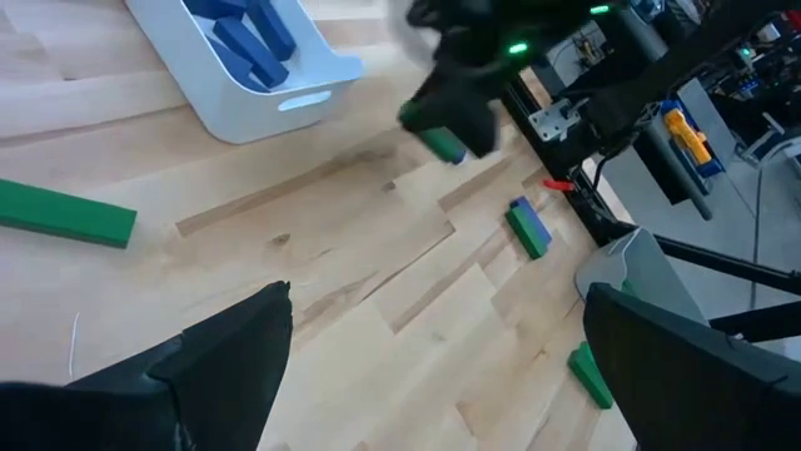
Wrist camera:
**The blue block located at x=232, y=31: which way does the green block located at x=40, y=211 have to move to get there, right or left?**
right

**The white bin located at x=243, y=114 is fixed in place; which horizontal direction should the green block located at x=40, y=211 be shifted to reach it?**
right

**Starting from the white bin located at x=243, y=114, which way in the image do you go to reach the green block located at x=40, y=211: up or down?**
down

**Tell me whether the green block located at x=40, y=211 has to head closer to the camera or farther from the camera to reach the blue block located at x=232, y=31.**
farther

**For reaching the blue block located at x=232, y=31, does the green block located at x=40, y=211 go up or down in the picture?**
up

